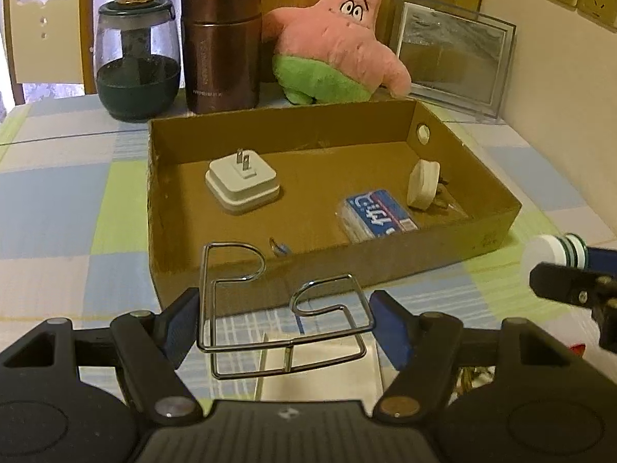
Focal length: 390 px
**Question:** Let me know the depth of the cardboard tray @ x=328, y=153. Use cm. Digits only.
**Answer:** 47

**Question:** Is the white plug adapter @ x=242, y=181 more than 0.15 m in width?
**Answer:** no

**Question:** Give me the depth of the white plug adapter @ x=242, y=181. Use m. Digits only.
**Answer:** 0.37

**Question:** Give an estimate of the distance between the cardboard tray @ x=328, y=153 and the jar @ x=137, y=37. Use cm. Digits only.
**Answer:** 29

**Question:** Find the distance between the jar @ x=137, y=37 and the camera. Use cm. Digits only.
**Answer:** 44

